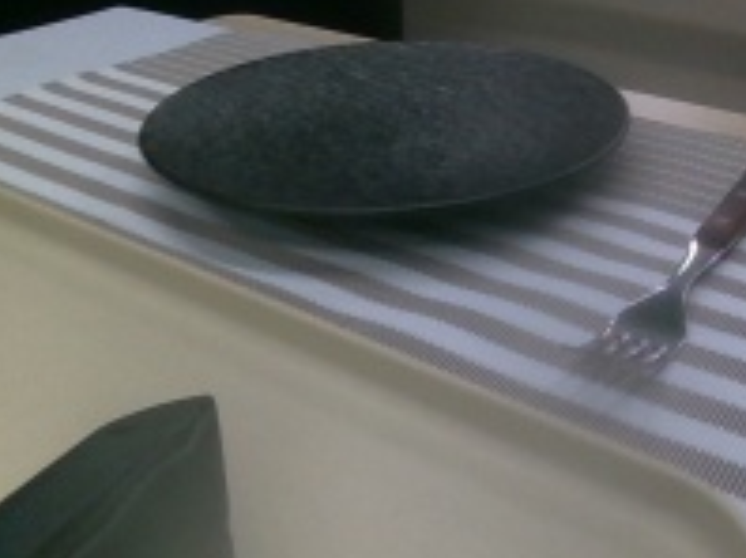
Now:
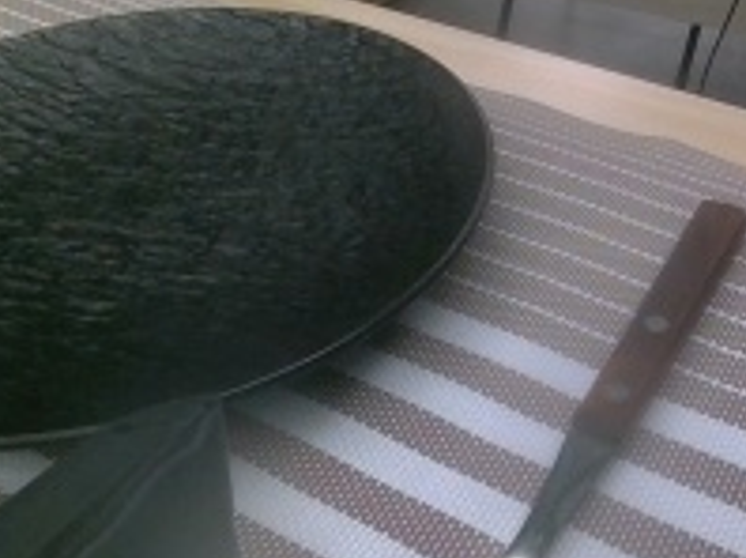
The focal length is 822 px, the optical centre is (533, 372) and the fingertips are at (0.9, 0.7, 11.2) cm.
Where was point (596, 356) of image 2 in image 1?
[702, 217]
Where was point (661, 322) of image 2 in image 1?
out of view
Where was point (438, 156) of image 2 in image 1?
[586, 114]
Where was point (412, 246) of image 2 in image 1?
[579, 151]
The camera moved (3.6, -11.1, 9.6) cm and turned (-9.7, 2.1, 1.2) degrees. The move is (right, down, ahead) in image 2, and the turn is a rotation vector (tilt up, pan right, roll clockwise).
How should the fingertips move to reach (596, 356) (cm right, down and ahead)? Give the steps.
Match in image 1: (702, 217)
Lens distortion: small
Corrected for the turn = (702, 217) rotated by (9.7, -2.1, -1.2) degrees = (673, 65)
Shift in y = 65 - 356 = -291 px
Pixels from centre = 65 - 372 = -307 px
Depth = (focal length * move down - pixels from centre * move ahead) / shift = (822 * (-11.1) - (-307) * 9.6) / (-291) = (-9124.2 - (-2947.2)) / (-291) = -6177 / (-291) = 21.2 cm
Right of the camera = (x - centre x) * depth / focal length = (596 - 533) * 21.2 / 822 = 1.6 cm
Down from the camera = (y - centre y) * depth / focal length = (356 - 372) * 21.2 / 822 = -0.4 cm
From the fingertips = (right, down, depth) - fingertips = (1.6, -0.4, 21.2) - (0.9, 0.7, 11.2) = (0.7, -1.1, 10.0) cm
Would closing now pinch that exact spot? no
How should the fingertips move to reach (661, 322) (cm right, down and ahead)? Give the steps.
Match in image 1: out of view, so can't triangulate
Depth by eye: about 21.2 cm
Right of the camera = (x - centre x) * depth / focal length = (661 - 533) * 21.2 / 822 = 3.3 cm
Down from the camera = (y - centre y) * depth / focal length = (322 - 372) * 21.2 / 822 = -1.3 cm
From the fingertips = (right, down, depth) - fingertips = (3.3, -1.3, 21.2) - (0.9, 0.7, 11.2) = (2.4, -2.0, 10.0) cm
Would closing now pinch that exact spot? no
